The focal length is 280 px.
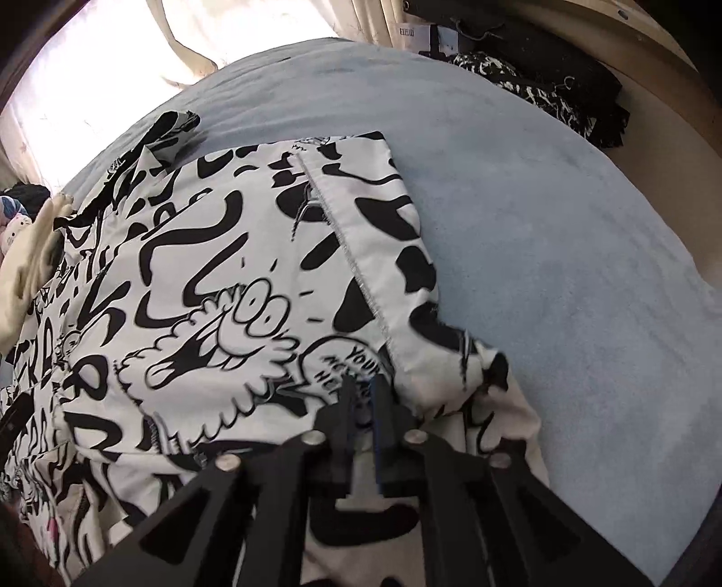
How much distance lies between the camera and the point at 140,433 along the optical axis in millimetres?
111

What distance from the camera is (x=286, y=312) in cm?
13.7

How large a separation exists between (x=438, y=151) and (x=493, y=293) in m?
0.14

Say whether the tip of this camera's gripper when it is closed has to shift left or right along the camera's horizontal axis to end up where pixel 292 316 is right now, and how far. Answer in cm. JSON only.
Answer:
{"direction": "left", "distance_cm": 3.6}

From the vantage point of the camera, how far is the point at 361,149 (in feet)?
0.68

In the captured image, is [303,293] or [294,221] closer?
[303,293]

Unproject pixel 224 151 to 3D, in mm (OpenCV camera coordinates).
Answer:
(-156, -180, 246)

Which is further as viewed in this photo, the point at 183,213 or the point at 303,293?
the point at 183,213

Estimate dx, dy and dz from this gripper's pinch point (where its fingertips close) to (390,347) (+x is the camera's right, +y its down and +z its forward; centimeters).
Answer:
(1.0, -2.2, -1.6)

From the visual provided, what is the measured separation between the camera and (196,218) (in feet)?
0.64

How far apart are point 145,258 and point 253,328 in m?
0.15

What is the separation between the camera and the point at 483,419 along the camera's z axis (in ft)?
0.33

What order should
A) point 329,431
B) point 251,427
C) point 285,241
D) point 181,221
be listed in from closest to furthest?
point 329,431
point 251,427
point 285,241
point 181,221

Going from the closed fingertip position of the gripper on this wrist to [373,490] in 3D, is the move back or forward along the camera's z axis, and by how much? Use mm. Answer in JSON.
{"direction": "back", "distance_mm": 32}

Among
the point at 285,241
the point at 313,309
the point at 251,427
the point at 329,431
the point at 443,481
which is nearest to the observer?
the point at 443,481

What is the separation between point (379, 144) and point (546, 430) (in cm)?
23.6

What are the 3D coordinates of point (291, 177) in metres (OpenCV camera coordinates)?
(-0.054, -0.101, 0.188)

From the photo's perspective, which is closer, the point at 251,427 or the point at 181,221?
the point at 251,427

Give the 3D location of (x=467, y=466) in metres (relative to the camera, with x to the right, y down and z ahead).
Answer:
(0.030, 0.044, 0.065)

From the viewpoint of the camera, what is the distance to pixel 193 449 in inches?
4.26

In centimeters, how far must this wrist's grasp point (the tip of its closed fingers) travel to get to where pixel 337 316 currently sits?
3.6

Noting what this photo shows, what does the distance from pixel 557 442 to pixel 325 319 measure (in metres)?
0.12

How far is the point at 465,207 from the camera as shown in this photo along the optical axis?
0.549 feet

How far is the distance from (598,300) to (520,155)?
0.15 meters

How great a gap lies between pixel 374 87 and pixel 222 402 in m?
0.40

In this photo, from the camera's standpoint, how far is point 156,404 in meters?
0.12

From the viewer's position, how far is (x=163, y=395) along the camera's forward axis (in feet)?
0.39
